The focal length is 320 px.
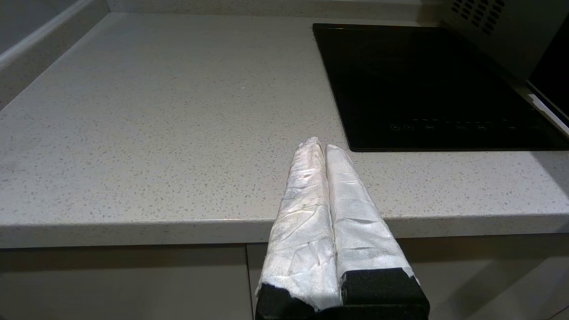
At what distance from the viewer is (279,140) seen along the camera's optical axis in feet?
1.33

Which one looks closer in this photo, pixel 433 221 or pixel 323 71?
pixel 433 221

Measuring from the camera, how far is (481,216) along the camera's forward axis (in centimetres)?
32.6

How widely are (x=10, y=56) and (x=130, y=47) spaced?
18.1 centimetres

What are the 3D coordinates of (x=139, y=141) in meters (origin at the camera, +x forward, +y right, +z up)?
(0.394, -0.179, 0.023)

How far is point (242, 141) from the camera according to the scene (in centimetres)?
40.1

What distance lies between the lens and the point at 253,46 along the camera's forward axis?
0.62m

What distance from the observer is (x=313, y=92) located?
499 millimetres

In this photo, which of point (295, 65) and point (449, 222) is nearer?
point (449, 222)

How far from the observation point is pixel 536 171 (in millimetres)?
380

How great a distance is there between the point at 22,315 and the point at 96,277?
0.16 metres

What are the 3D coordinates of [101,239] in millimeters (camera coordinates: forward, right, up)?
(318, -184, -80)

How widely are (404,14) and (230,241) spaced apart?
0.70m

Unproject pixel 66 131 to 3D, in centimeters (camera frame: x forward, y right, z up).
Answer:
(40.4, -27.7, 3.6)

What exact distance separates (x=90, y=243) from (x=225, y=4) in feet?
1.99

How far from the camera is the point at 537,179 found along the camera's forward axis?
369mm

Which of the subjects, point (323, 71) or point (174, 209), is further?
point (323, 71)

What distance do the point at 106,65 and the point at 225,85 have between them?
0.21 m

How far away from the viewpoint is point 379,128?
42.5cm

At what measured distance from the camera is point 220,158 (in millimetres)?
376

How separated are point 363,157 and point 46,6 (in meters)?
0.59
